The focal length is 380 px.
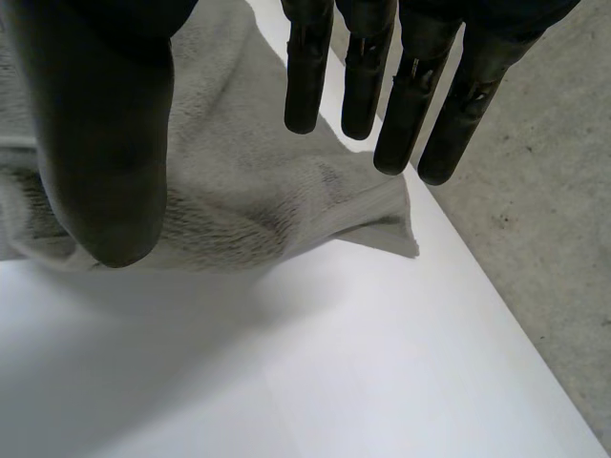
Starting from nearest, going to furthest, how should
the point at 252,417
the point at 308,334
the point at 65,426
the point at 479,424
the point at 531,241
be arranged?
the point at 65,426
the point at 252,417
the point at 308,334
the point at 479,424
the point at 531,241

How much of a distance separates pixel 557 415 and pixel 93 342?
575 mm

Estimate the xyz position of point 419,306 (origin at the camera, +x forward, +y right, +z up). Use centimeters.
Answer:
(38.5, 12.1, -8.3)

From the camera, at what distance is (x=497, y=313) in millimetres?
561

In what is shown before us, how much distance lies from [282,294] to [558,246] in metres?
0.517

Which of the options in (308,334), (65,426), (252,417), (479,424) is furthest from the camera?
(479,424)

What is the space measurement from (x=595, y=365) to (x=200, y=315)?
0.623 metres

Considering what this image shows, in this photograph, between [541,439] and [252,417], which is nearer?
[252,417]

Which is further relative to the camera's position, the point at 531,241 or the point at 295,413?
the point at 531,241

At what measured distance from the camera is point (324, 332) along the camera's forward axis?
266 mm

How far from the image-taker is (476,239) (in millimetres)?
649

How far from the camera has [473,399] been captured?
0.349 metres

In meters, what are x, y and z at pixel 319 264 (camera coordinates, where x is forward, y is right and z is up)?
(0.308, 0.014, -0.032)

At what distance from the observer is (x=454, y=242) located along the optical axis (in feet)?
2.031

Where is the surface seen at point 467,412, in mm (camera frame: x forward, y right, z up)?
(329, 146, -165)

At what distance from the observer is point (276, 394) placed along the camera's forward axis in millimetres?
214

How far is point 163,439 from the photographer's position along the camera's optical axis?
16.6 cm

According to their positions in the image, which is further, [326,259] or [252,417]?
[326,259]

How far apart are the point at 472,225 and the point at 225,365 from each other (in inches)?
22.29

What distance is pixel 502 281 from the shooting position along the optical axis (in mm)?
627

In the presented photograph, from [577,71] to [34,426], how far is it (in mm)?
725

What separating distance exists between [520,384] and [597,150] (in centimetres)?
35.6

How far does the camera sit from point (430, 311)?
39.7cm
